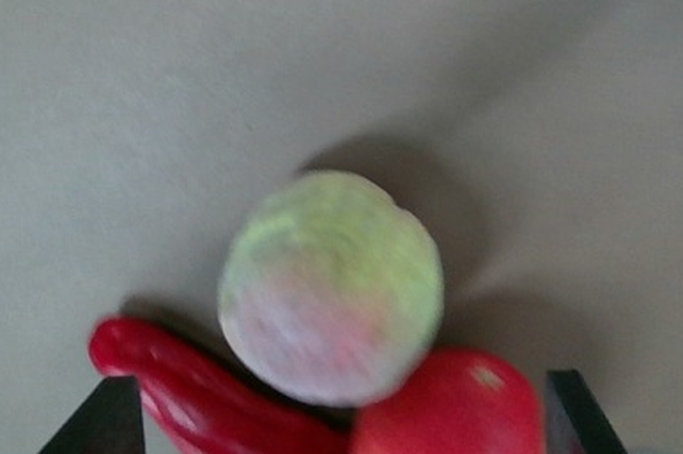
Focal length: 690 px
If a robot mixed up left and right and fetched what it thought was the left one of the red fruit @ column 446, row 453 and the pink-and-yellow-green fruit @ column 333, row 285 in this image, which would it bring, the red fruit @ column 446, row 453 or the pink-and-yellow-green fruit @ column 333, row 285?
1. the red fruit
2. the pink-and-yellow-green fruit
1. the red fruit
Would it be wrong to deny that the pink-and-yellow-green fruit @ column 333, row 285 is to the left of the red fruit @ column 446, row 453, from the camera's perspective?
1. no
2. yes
2. yes
